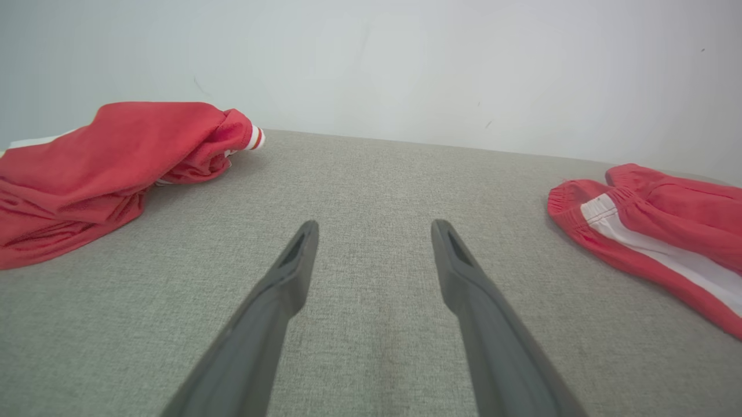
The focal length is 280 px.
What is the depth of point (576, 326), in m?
0.19
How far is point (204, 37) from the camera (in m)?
0.50
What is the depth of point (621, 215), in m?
0.22
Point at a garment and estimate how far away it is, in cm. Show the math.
Location: (78, 175)
Endpoints: (96, 115), (137, 216)
Apparent span = √((137 - 96)² + (216 - 115)²) = 109 px
Actual span ≈ 8.5 cm
Distance from the camera = focal length · actual span / apparent span = 280 · 8.5 / 109 = 21.8 cm
